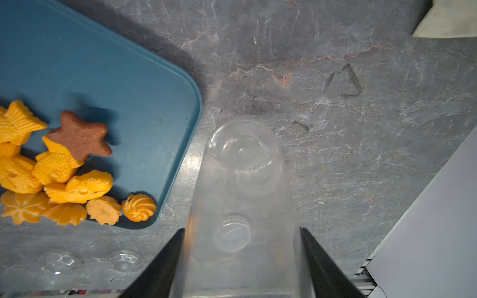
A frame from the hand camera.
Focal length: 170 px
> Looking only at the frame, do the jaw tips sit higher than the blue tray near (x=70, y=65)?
No.
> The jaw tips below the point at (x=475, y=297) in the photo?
No.
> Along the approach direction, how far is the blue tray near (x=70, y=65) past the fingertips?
10.5 cm more.
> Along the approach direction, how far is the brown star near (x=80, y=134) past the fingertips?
8.9 cm more.
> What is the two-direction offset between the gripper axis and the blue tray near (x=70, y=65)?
Aligning the claw with the blue tray near (x=70, y=65) in the gripper's own frame takes 15.9 cm left and 8.0 cm up.
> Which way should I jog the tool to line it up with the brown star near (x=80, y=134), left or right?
Left for the brown star near (x=80, y=134).
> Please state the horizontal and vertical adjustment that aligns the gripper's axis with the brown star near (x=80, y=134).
Move the gripper 16.0 cm left and 2.2 cm up.
